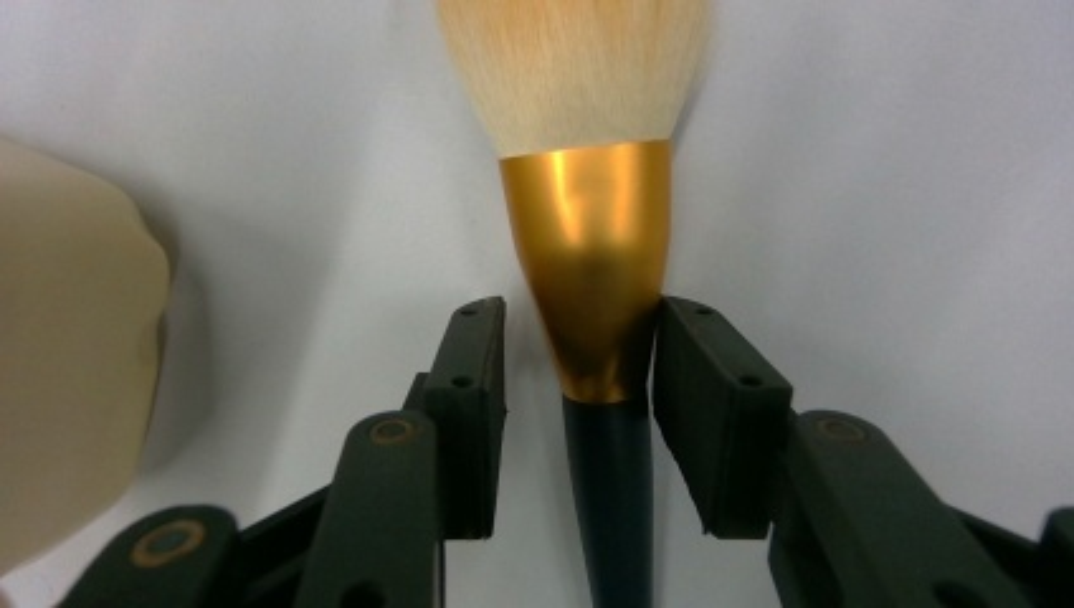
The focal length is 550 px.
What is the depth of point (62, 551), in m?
0.147
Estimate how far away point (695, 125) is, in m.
0.106
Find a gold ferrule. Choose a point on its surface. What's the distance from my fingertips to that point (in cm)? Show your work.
Where the fingertips would meet: pixel (583, 340), depth ≈ 11.4 cm
Gold ferrule: pixel (586, 193), depth ≈ 8.2 cm
Ahead = object depth - fingertip depth = 8.2 - 11.4 = -3.2 cm
Right of the fingertips ≈ -0.2 cm
Down from the fingertips ≈ -2.4 cm
Straight-line distance = √(ahead² + right² + down²) = √((-3.2)² + (-0.2)² + (-2.4)²) = 4.0 cm
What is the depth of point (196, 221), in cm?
12.1
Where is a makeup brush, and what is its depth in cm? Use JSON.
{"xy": [576, 67], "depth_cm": 7.7}
